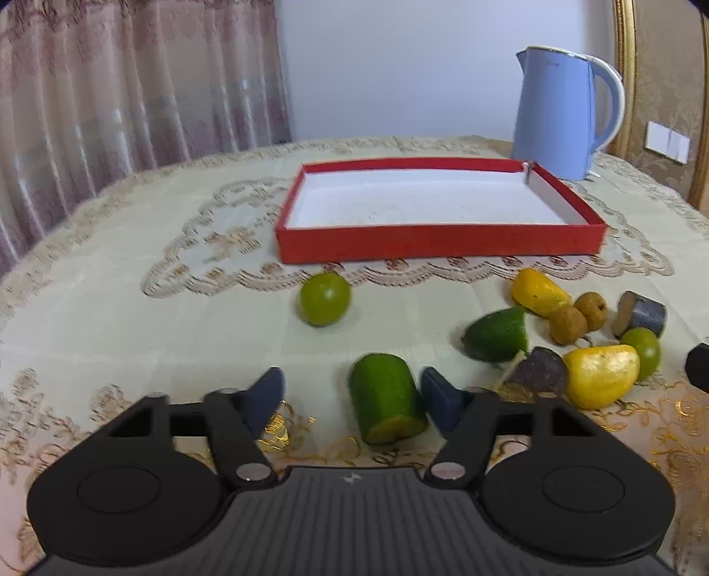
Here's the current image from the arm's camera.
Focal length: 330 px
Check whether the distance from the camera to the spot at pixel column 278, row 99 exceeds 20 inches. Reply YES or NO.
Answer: YES
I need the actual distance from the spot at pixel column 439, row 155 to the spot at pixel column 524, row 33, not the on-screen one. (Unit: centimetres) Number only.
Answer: 86.9
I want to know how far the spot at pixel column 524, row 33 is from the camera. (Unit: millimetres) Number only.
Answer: 784
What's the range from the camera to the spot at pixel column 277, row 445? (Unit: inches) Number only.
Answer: 6.0
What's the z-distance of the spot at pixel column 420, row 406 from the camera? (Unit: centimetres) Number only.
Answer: 13.9
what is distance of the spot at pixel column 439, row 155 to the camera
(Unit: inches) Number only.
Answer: 20.9
